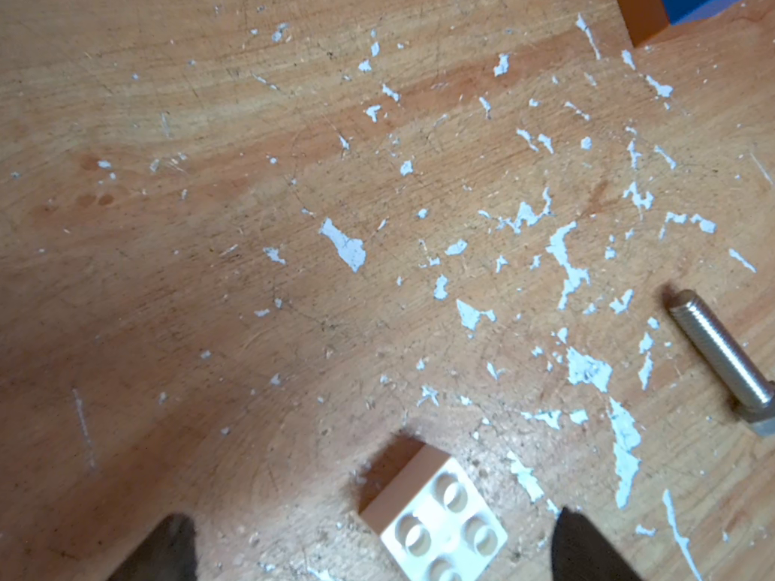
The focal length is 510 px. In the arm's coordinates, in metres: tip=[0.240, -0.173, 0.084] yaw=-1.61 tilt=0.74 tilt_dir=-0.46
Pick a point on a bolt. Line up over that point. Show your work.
Bolt: pixel (772, 408)
Going straight down, the gripper lands at: (290, 465)
Offset right in the picture ≈ 0.201 m
Offset up in the picture ≈ 0.011 m
Picture right, in the arm's axes = (cos(yaw), sin(yaw)) = (cos(-1.61), sin(-1.61)) = (-0.039, -0.999)
Picture up, in the arm's axes = (-sin(yaw), cos(yaw)) = (0.999, -0.039)
Move = offset right · picture right + offset up · picture up = 0.201 · (-0.039, -0.999) + 0.011 · (0.999, -0.039) = (0.003, -0.201) m
New position = tip + move = (0.240, -0.173) + (0.003, -0.201) = (0.243, -0.374) m
Distance to move = √(0.003² + (-0.201)²) = 0.201 m
Already lined up (within 0.02 m)? 0.201 ≥ 0.02, so no
